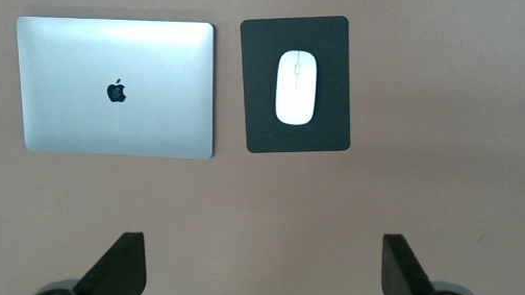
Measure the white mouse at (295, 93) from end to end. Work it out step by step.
Real size ≈ 11.2 cm
Edges: (293, 124), (298, 50)
Apparent size = √((298 − 293)² + (124 − 50)²) = 74 px
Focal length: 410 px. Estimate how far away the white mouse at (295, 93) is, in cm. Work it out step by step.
Distance from the camera = focal length × real size ÷ apparent size = 410 × 11.2 ÷ 74 = 62.1 cm
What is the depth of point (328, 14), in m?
0.61
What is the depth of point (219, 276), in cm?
68.3
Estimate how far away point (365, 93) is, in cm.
62.8
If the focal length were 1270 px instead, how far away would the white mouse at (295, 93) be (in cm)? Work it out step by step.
Distance from the camera = focal length × real size ÷ apparent size = 1270 × 11.2 ÷ 74 = 192.2 cm
